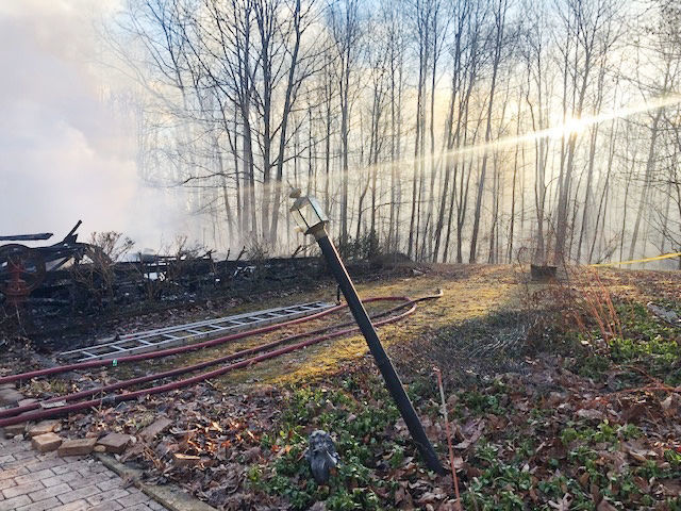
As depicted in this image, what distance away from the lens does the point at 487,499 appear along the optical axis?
2912mm

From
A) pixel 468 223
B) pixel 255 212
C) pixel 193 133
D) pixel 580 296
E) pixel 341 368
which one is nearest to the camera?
pixel 341 368

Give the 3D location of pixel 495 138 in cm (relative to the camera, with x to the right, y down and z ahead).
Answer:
(978, -736, 2812)

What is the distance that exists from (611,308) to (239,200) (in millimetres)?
19049

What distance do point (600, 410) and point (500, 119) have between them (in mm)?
26658

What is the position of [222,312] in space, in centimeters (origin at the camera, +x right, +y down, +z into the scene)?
(-264, 128, 1001)

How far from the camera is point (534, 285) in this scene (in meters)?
10.4

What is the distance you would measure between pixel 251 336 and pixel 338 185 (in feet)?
63.0

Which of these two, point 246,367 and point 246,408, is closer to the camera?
point 246,408

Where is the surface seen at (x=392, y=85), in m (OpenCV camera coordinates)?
(2.75, -9.03, 23.69)

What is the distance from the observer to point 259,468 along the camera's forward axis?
3492 mm

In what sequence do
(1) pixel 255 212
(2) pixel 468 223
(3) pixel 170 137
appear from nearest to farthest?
(1) pixel 255 212, (3) pixel 170 137, (2) pixel 468 223

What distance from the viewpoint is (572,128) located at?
80.3ft

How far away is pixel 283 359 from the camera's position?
6.66 m

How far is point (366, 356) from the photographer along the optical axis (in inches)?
248

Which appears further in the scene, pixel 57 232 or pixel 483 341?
pixel 57 232

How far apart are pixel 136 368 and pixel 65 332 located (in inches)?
103

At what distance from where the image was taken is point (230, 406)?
4973 mm

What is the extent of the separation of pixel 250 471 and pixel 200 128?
76.3ft

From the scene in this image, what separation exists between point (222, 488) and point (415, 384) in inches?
89.6

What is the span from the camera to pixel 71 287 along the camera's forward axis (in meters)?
8.46

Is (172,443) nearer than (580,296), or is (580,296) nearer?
(172,443)

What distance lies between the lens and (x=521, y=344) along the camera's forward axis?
575 centimetres
